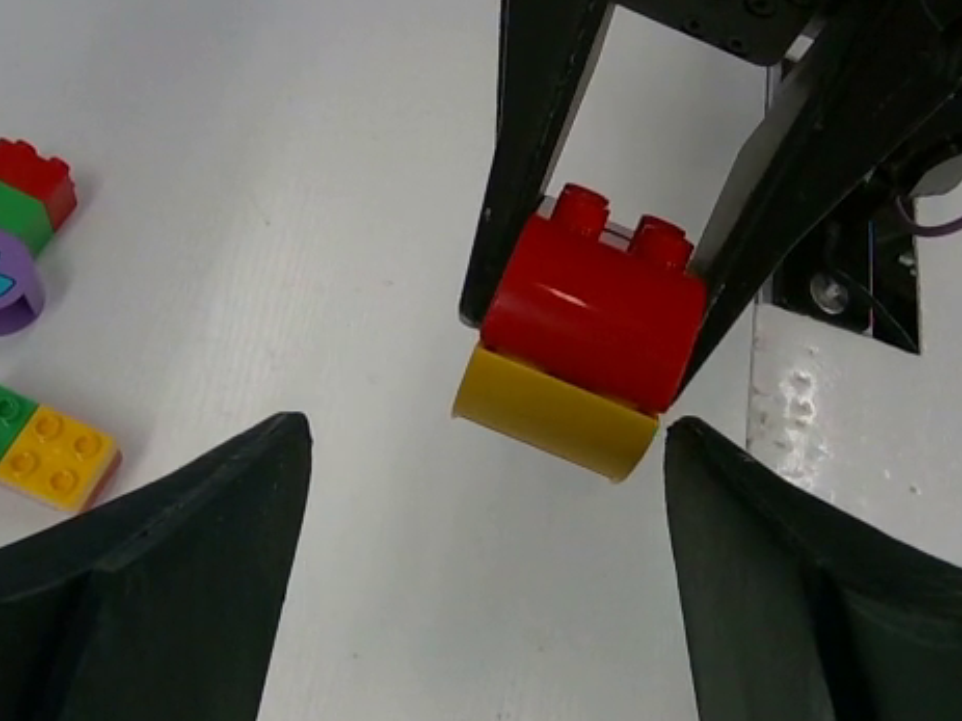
If this photo were mirrored left-to-right, would the red lego near x=599, y=308 then appear to the right of the orange-yellow brick near x=59, y=462?
Answer:
no
With columns numbered from the left edge, is the column shift that would bring the orange-yellow brick near x=59, y=462 to the centre positive or negative?
Answer:
positive
